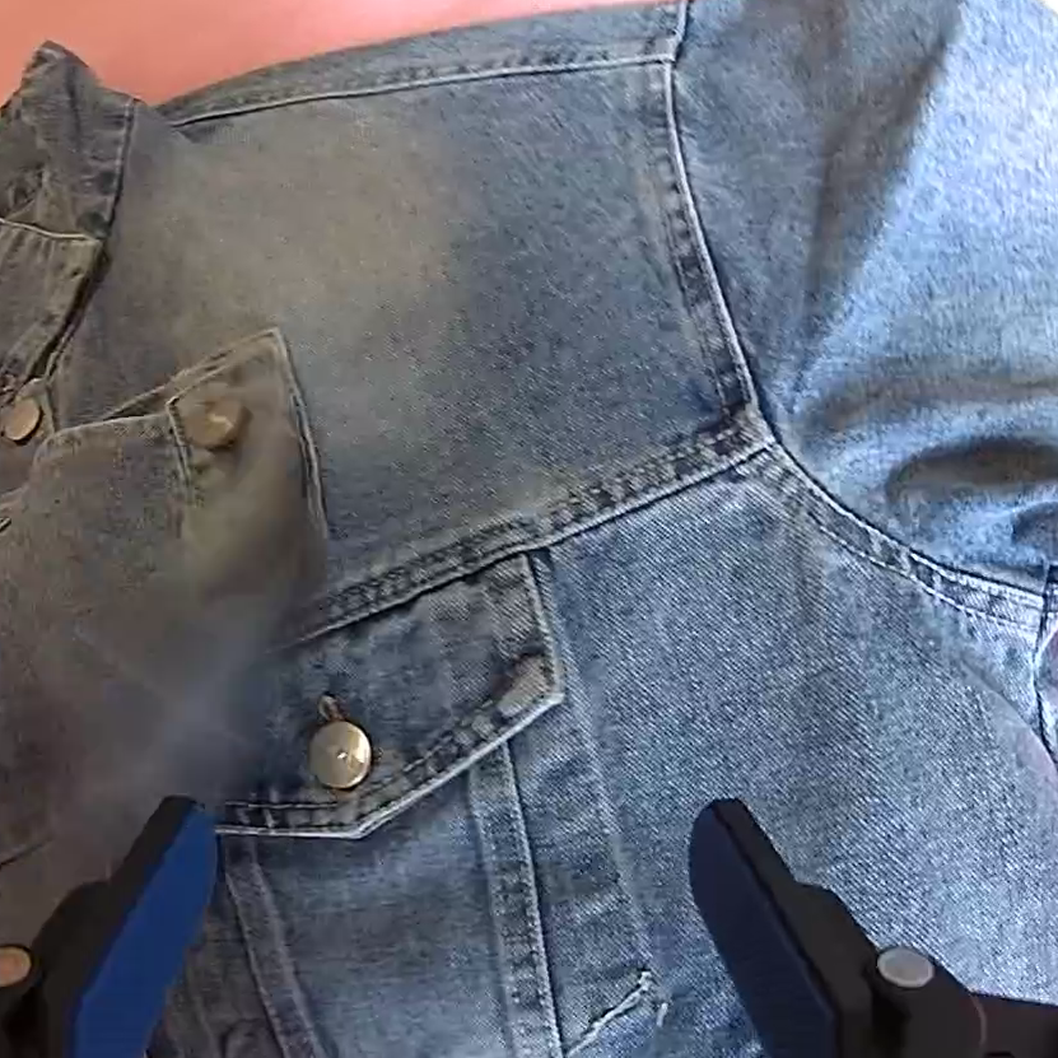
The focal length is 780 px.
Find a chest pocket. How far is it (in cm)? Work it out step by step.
Location: (402, 698)
Edges: (346, 625), (416, 799)
Size in the image = sqrt((416 - 346)^2 + (799 - 625)^2) = 188 px
True size: about 4.6 cm
Depth = focal length * true size / size in the image = 780 * 4.6 / 188 = 19.1 cm
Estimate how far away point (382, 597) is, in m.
0.194
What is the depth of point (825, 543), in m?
0.161
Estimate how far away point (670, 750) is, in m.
0.166
